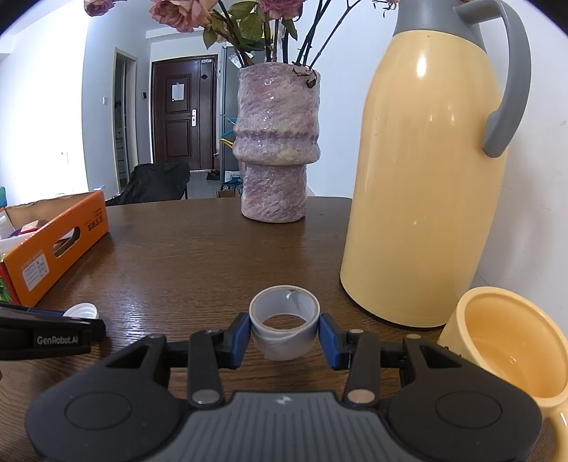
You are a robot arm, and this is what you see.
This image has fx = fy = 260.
Judging by eye, the yellow thermos jug located at column 426, row 170 is 6 inches from the camera.
In the comparison between the pink mottled vase located at column 275, row 145 and the cap located at column 81, row 311, the closer to the camera is the cap.
Straight-line distance, the surface at column 419, row 304 to the yellow thermos jug located at column 426, row 170: 4 inches.
Relative to the camera, the surface at column 122, row 116 sits at a depth of 113 inches.
The actual distance between the surface at column 122, row 116 and the surface at column 225, row 200 is close to 148 inches.
The cap located at column 81, row 311 and the pink mottled vase located at column 275, row 145 are 12 inches apart.
The surface at column 418, row 344 is at a depth of 3 inches.
